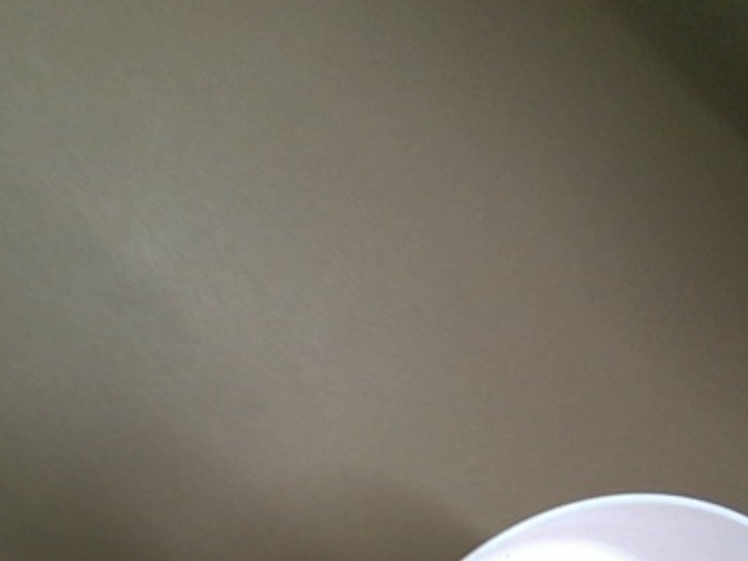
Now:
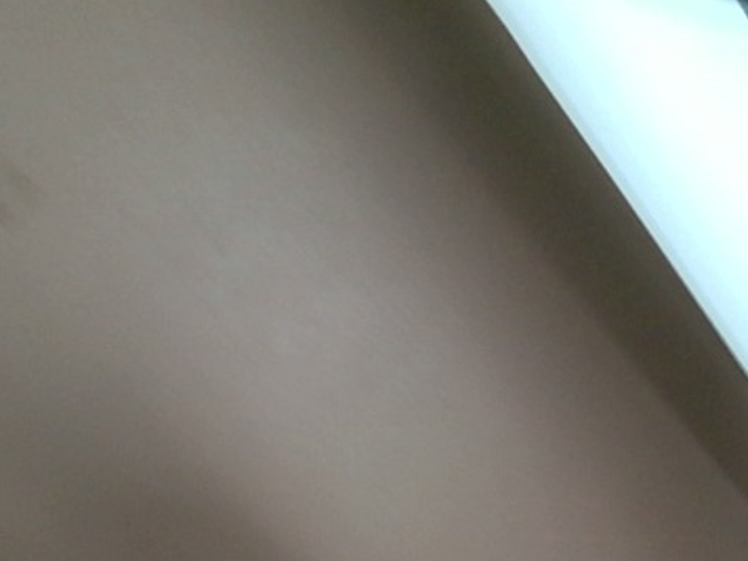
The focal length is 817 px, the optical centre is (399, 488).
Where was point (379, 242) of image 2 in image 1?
out of view
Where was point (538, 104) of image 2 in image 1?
out of view
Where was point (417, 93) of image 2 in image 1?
out of view
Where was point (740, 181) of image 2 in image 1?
out of view
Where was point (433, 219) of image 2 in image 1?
out of view
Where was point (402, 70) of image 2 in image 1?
out of view
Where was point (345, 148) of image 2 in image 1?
out of view
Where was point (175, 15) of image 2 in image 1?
out of view
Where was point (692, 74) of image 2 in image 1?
out of view
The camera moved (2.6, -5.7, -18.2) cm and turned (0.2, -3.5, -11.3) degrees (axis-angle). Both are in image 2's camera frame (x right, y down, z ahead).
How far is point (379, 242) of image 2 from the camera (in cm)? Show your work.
In image 1: out of view, so can't triangulate
Depth ~ 47.8 cm
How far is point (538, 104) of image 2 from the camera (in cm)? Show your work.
In image 1: out of view, so can't triangulate
Depth ~ 48.1 cm
